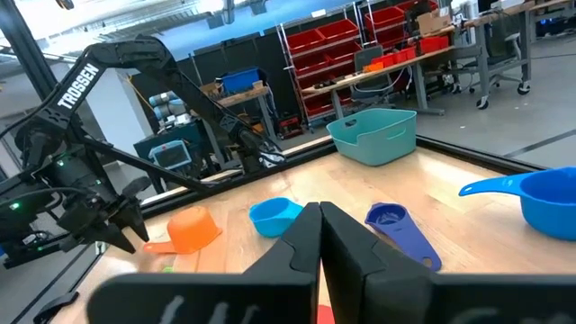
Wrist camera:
Looking at the blue handle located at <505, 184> and the light blue cup located at <274, 212>, the one lying closer to the gripper's fingertips is the blue handle.
Of the two objects the blue measuring cup located at <544, 188> and the orange cup located at <193, 229>, the closer one to the fingertips is the blue measuring cup.
